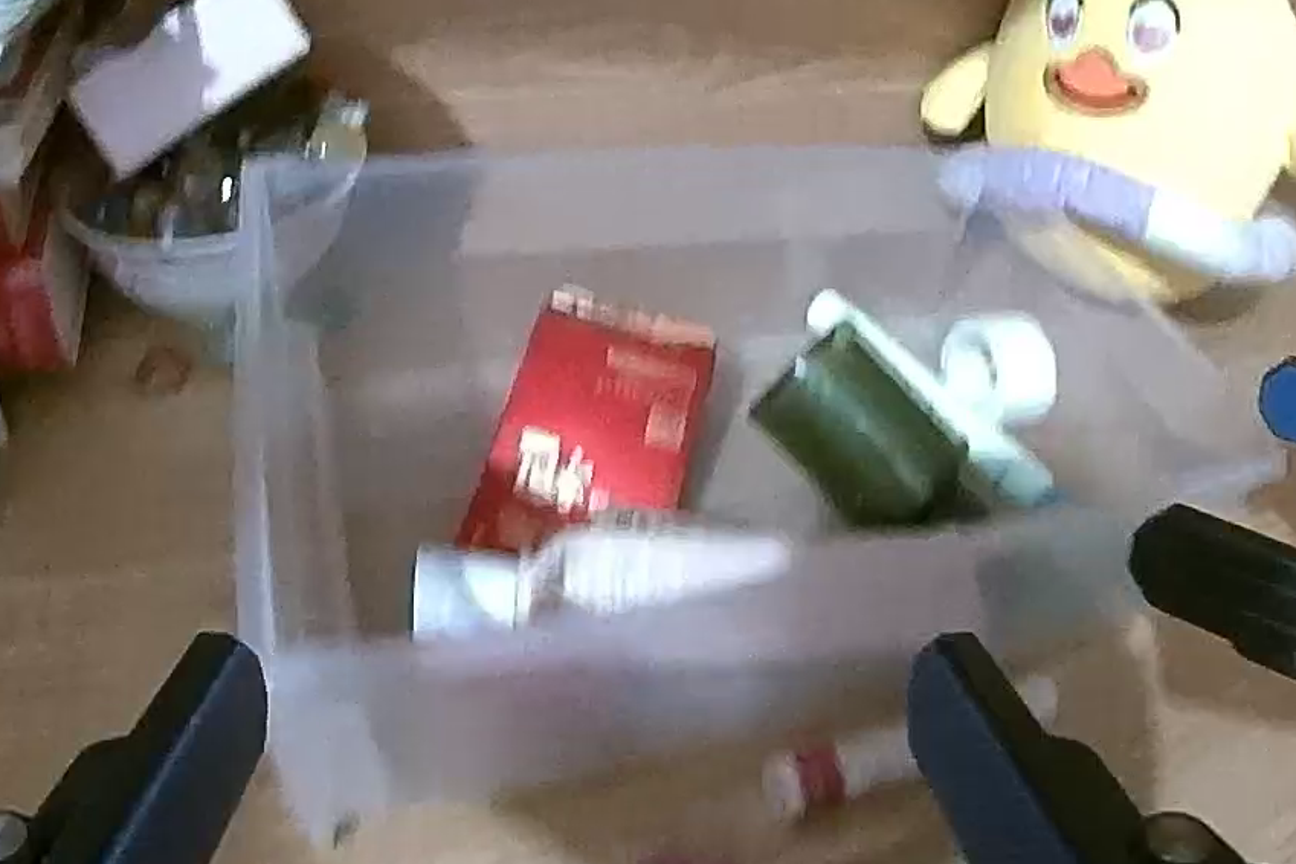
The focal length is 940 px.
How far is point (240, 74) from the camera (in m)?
0.26
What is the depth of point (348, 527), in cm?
25.3
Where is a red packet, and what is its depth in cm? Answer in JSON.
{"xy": [608, 391], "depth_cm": 26.6}
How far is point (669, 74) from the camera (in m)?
0.39
